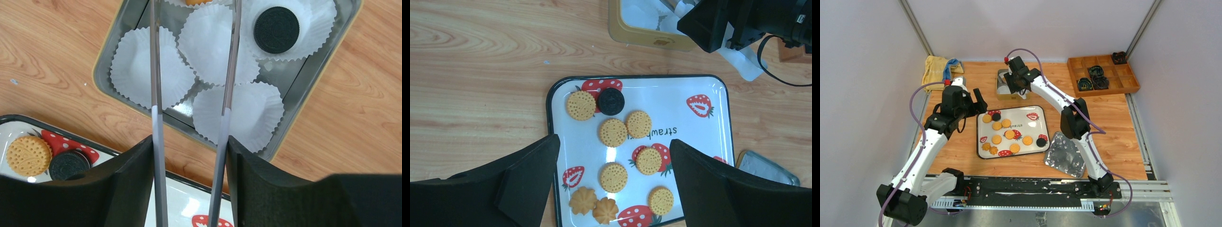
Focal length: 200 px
Measured from the fingertips, the tin located at (106, 56) is 4.4 inches away.
To line the gripper up with the golden cookie located at (29, 155), it needs to move 7.5 inches left.
In the gripper's forward direction, the gap from the tips to the golden cookie located at (29, 155) measures 1.2 inches.
